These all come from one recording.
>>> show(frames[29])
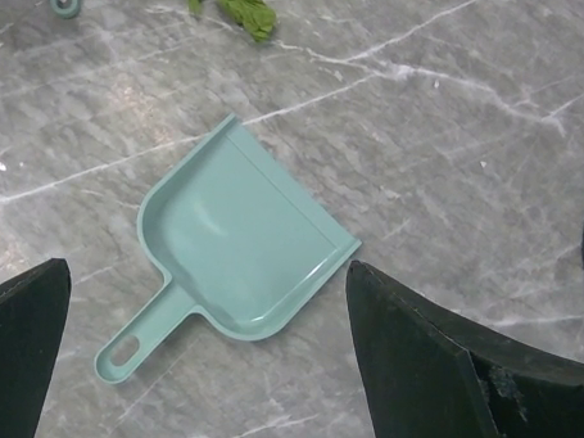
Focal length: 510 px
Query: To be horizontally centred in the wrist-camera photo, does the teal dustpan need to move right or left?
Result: Right.
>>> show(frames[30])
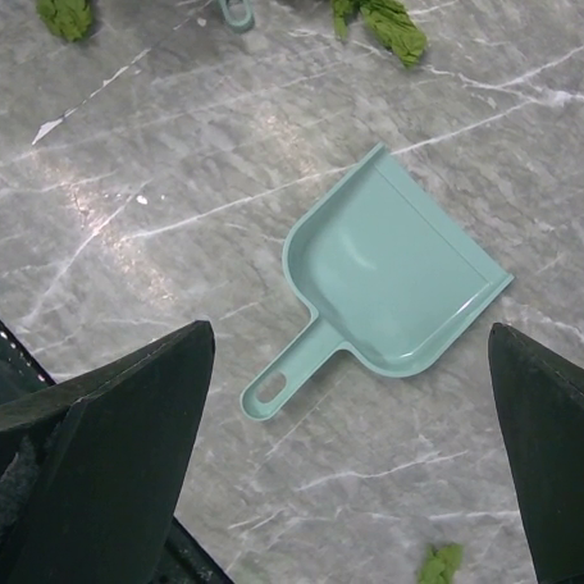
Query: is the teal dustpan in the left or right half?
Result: Right.
